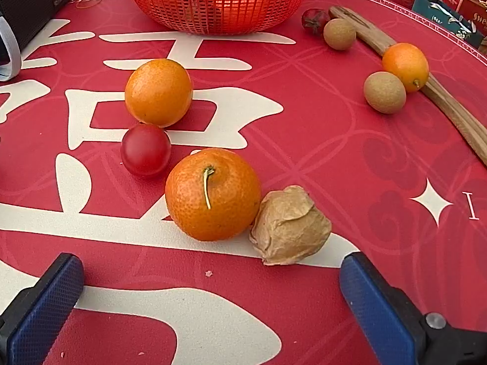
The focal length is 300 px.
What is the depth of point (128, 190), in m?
0.13
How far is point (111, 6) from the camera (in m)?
0.25
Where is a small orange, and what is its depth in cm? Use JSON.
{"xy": [403, 59], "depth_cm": 15.8}
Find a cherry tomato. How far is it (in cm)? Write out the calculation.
Position in the image: (145, 150)
Opposite edges: (140, 176), (150, 125)
Span in pixels = √((150 − 140)² + (176 − 125)²) = 52 px
True span ≈ 2.3 cm
Distance from the camera = focal length × true span / span in pixels = 300 × 2.3 / 52 = 13.3 cm
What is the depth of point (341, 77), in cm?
18.4
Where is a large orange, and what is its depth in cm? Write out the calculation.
Position in the image: (213, 192)
Opposite edges: (169, 212), (257, 177)
Span in pixels = √((257 − 169)² + (212 − 177)²) = 95 px
True span ≈ 3.4 cm
Distance from the camera = focal length × true span / span in pixels = 300 × 3.4 / 95 = 10.7 cm
